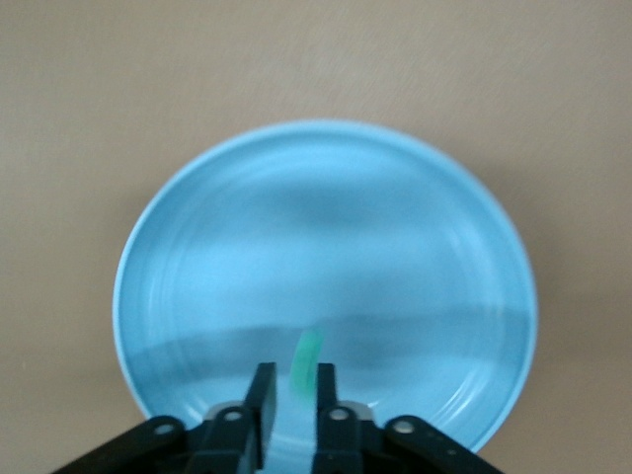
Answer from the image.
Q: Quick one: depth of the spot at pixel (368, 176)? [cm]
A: 17.3 centimetres.
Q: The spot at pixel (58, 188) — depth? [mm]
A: 192 millimetres.
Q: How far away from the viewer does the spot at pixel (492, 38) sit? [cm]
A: 16.8 centimetres.
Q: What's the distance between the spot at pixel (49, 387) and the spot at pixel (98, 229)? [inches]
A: 4.1 inches.
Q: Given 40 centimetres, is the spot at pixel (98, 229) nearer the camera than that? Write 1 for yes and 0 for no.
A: 1
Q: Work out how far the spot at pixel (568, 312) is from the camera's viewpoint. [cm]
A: 19.6 centimetres.
